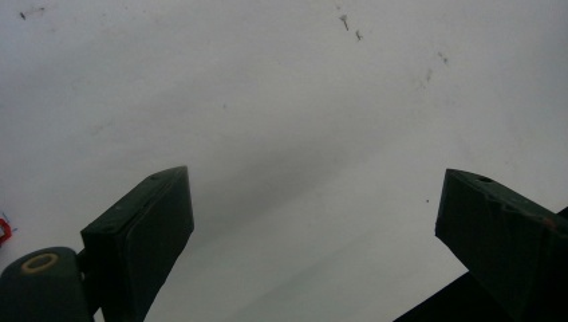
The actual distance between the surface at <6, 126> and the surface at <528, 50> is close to 10.8 inches.
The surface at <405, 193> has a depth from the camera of 6.5 inches.
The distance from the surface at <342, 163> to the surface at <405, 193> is 1.7 inches.
